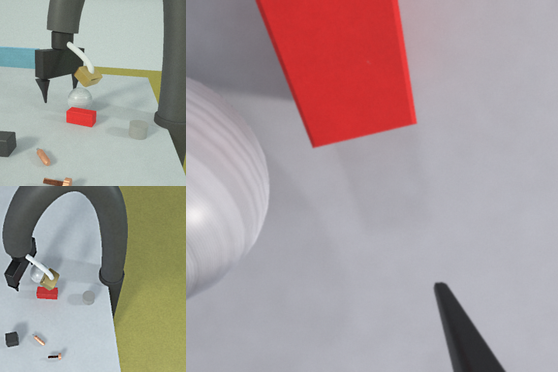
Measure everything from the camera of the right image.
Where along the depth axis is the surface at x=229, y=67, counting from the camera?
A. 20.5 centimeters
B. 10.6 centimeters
B
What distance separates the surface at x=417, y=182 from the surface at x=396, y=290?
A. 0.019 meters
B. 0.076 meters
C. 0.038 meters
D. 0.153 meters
B
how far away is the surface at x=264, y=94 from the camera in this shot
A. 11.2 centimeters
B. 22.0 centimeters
A
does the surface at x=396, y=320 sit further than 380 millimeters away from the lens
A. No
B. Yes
A
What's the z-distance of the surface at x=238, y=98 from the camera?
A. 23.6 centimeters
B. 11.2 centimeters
B
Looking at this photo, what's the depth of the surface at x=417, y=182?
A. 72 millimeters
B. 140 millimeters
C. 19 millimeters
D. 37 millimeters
B
